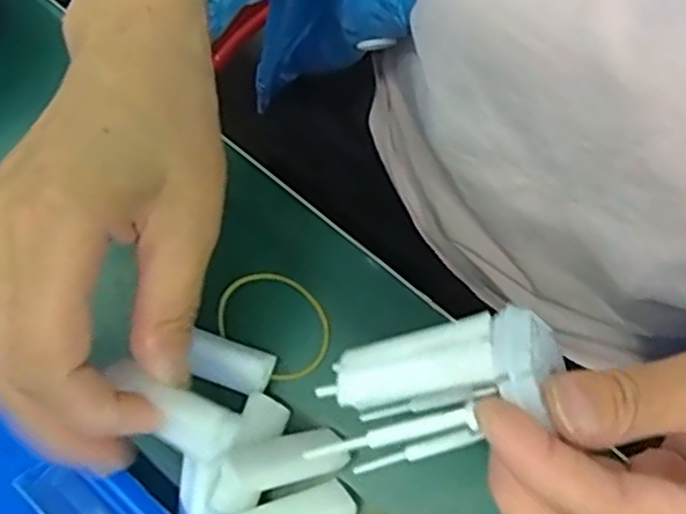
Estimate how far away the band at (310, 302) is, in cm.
30.9
